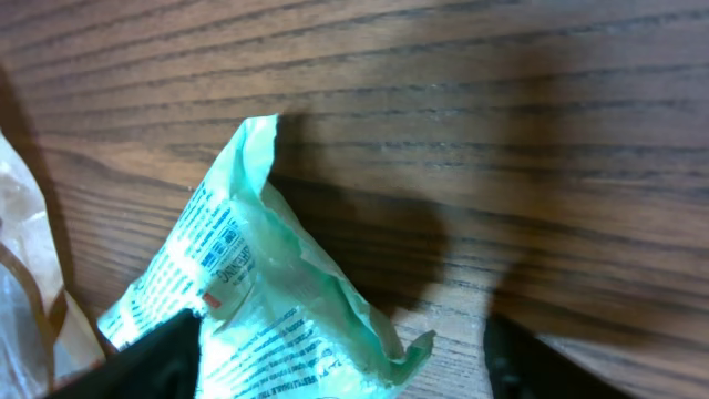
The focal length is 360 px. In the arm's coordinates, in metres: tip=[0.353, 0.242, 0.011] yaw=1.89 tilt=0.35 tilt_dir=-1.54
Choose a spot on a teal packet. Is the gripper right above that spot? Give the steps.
Teal packet: pixel (299, 341)
Where the gripper would land: (350, 329)
Offset right in the picture: about -0.011 m
Offset up in the picture: about -0.001 m
Picture right, in the arm's axes = (cos(yaw), sin(yaw)) = (cos(1.89), sin(1.89)) = (-0.314, 0.949)
Picture up, in the arm's axes = (-sin(yaw), cos(yaw)) = (-0.949, -0.314)
Move = offset right * picture right + offset up * picture up = -0.011 * (-0.314, 0.949) + (-0.001) * (-0.949, -0.314) = (0.004, -0.010) m
Goal = tip + move = (0.353, 0.242) + (0.004, -0.010) = (0.357, 0.232) m
Length of the move = sqrt(0.004^2 + (-0.010)^2) = 0.011 m
Lined up (within 0.02 m)? 0.011 < 0.02, so yes
